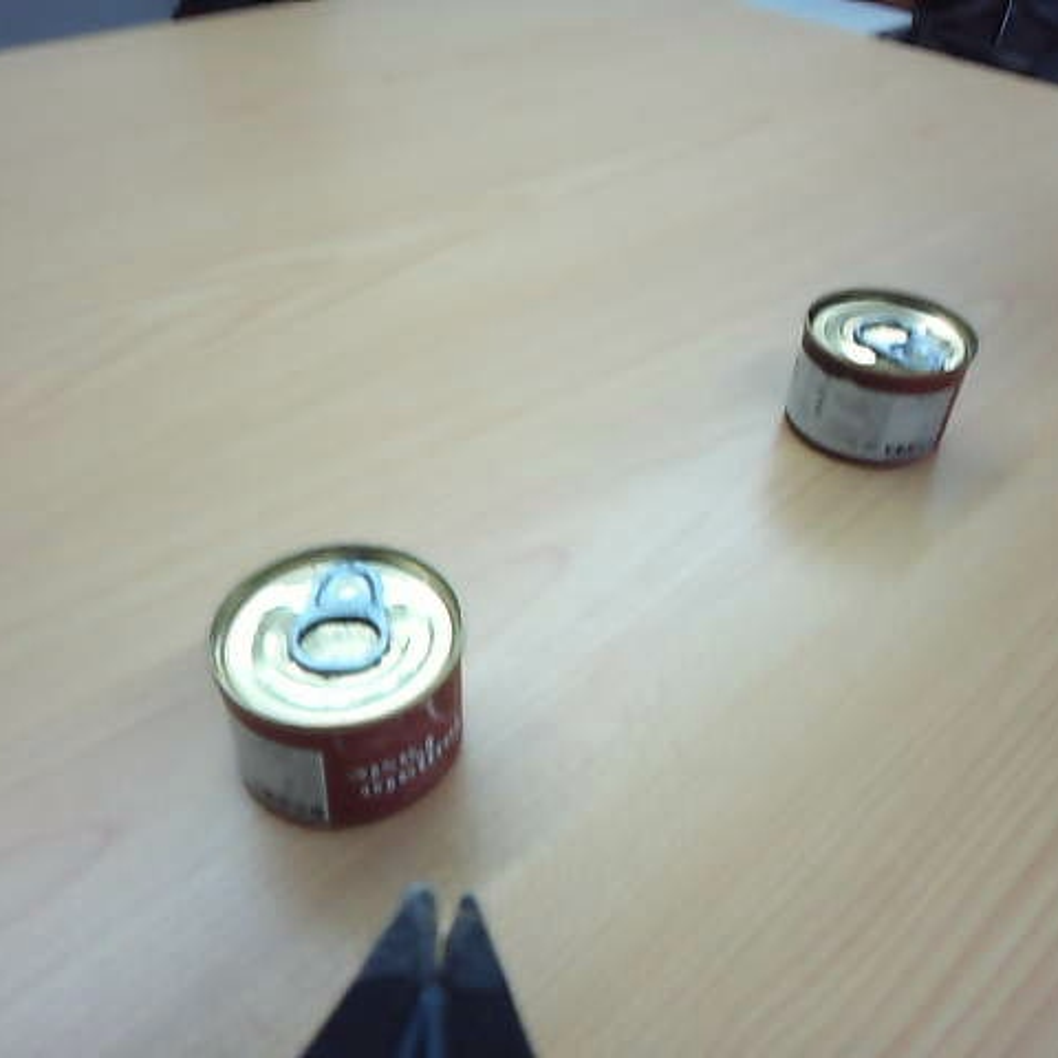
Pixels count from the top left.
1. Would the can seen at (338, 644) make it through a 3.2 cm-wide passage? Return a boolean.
false
